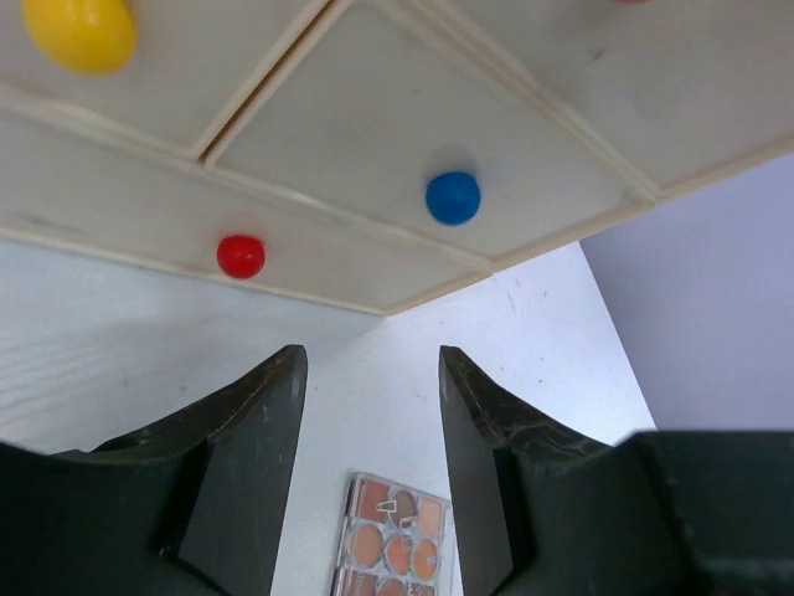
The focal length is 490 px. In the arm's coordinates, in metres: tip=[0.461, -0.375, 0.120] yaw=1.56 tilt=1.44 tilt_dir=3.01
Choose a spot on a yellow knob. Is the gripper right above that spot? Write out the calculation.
Yellow knob: at (87, 36)
Where the gripper would land: (225, 419)
Gap right in the picture ≈ -0.094 m
Gap up in the picture ≈ 0.032 m
Picture right, in the arm's axes = (cos(yaw), sin(yaw)) = (cos(1.56), sin(1.56)) = (0.011, 1.000)
Picture up, in the arm's axes = (-sin(yaw), cos(yaw)) = (-1.000, 0.011)
Move = gap right * picture right + gap up * picture up = -0.094 * (0.011, 1.000) + 0.032 * (-1.000, 0.011) = (-0.033, -0.094) m
Goal = tip + move = (0.461, -0.375) + (-0.033, -0.094) = (0.428, -0.469) m
Distance to move = sqrt((-0.033)^2 + (-0.094)^2) = 0.100 m
Lined up (within 0.02 m)? 0.100 >= 0.02, so no
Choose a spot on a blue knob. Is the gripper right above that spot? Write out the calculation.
Blue knob: at (453, 191)
Where the gripper would land: (225, 419)
Gap right in the picture ≈ 0.009 m
Gap up in the picture ≈ 0.052 m
Picture right, in the arm's axes = (cos(yaw), sin(yaw)) = (cos(1.56), sin(1.56)) = (0.011, 1.000)
Picture up, in the arm's axes = (-sin(yaw), cos(yaw)) = (-1.000, 0.011)
Move = gap right * picture right + gap up * picture up = 0.009 * (0.011, 1.000) + 0.052 * (-1.000, 0.011) = (-0.052, 0.010) m
Goal = tip + move = (0.461, -0.375) + (-0.052, 0.010) = (0.409, -0.365) m
Distance to move = sqrt((-0.052)^2 + 0.010^2) = 0.053 m
Lined up (within 0.02 m)? 0.053 >= 0.02, so no
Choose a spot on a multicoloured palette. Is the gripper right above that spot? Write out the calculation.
Multicoloured palette: at (398, 528)
Where the gripper would land: (225, 419)
Gap right in the picture ≈ 0.100 m
Gap up in the picture ≈ -0.039 m
Picture right, in the arm's axes = (cos(yaw), sin(yaw)) = (cos(1.56), sin(1.56)) = (0.011, 1.000)
Picture up, in the arm's axes = (-sin(yaw), cos(yaw)) = (-1.000, 0.011)
Move = gap right * picture right + gap up * picture up = 0.100 * (0.011, 1.000) + (-0.039) * (-1.000, 0.011) = (0.040, 0.100) m
Goal = tip + move = (0.461, -0.375) + (0.040, 0.100) = (0.501, -0.275) m
Distance to move = sqrt(0.040^2 + 0.100^2) = 0.108 m
Lined up (within 0.02 m)? 0.108 >= 0.02, so no
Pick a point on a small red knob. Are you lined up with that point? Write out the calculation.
Small red knob: at (241, 253)
Where the gripper would land: (225, 419)
Gap right in the picture ≈ -0.026 m (measured parallel to the ground, though from here the point appears right of the landing spot)
Gap up in the picture ≈ 0.051 m
Picture right, in the arm's axes = (cos(yaw), sin(yaw)) = (cos(1.56), sin(1.56)) = (0.011, 1.000)
Picture up, in the arm's axes = (-sin(yaw), cos(yaw)) = (-1.000, 0.011)
Move = gap right * picture right + gap up * picture up = -0.026 * (0.011, 1.000) + 0.051 * (-1.000, 0.011) = (-0.051, -0.025) m
Goal = tip + move = (0.461, -0.375) + (-0.051, -0.025) = (0.410, -0.400) m
Distance to move = sqrt((-0.051)^2 + (-0.025)^2) = 0.057 m
Lined up (within 0.02 m)? 0.057 >= 0.02, so no
